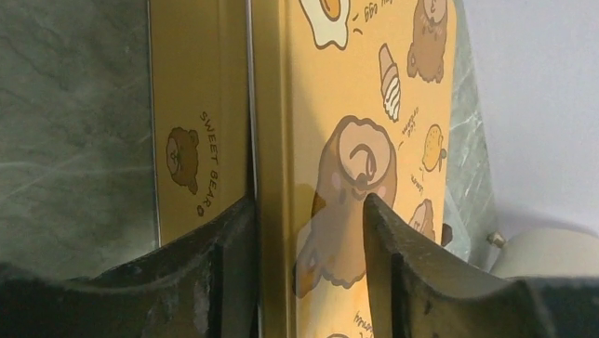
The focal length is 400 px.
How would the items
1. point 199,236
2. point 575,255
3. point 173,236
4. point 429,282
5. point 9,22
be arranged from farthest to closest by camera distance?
point 575,255 → point 173,236 → point 9,22 → point 199,236 → point 429,282

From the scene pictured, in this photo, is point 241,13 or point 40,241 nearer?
point 241,13

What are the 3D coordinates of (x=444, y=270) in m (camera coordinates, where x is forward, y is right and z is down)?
(0.076, 0.028, 0.019)

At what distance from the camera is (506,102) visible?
51.1 centimetres

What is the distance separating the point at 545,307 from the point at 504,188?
70.6 centimetres

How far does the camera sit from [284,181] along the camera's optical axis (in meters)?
0.125

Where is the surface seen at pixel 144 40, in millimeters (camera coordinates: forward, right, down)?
(166, -63, -53)

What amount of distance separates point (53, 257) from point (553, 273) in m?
0.616

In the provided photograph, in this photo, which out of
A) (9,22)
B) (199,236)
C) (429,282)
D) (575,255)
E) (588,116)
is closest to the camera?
(429,282)

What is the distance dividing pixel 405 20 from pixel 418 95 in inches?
1.57

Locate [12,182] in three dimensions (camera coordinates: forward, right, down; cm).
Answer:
(14.2, -9.6, 0.4)

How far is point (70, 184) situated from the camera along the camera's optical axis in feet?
0.511

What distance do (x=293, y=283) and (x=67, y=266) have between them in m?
0.091

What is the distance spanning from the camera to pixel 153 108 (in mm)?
166

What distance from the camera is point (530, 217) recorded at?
0.683m

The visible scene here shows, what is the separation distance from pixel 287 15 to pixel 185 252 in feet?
0.233

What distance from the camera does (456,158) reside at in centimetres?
49.3

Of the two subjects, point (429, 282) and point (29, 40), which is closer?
point (429, 282)

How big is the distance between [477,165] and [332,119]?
1.646ft

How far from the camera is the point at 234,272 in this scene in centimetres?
10.4

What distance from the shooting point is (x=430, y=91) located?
21.3 centimetres

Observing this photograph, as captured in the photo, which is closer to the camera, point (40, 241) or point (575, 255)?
point (40, 241)

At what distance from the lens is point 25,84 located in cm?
13.8
